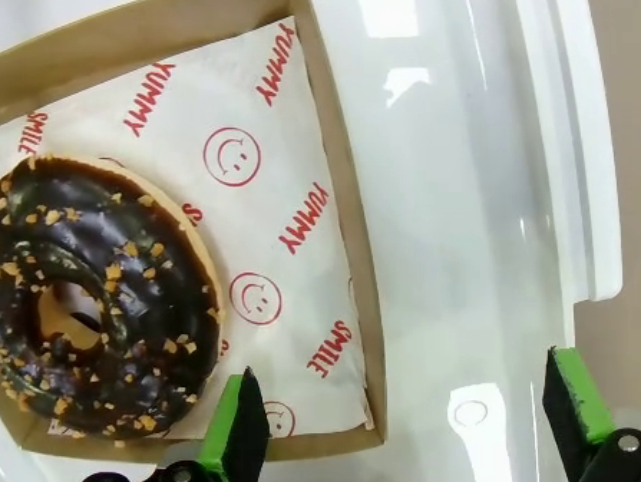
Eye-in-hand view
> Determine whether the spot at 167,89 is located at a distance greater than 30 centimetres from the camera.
Nope
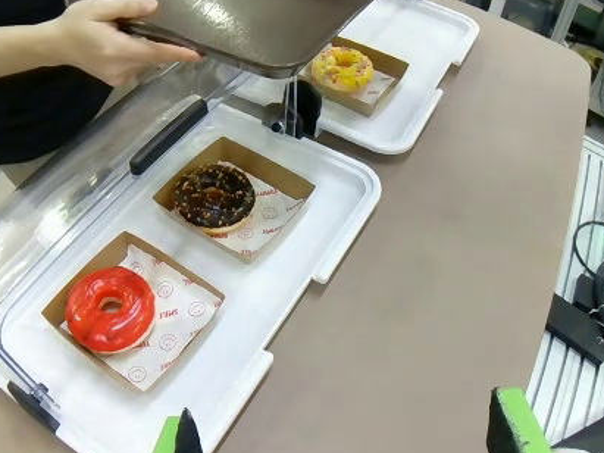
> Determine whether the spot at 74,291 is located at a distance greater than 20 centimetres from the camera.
Yep
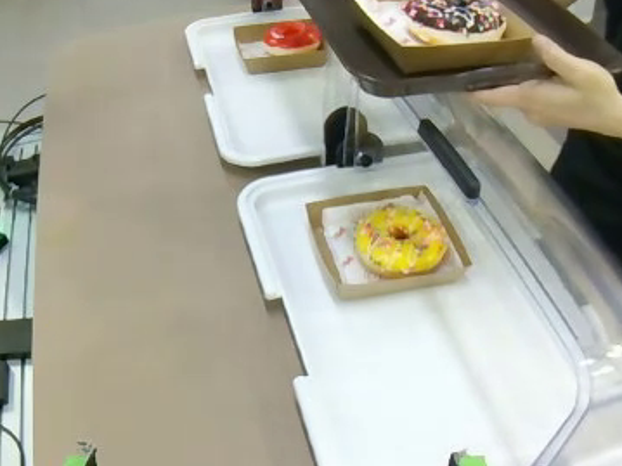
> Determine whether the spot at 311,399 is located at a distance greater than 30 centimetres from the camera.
Yep
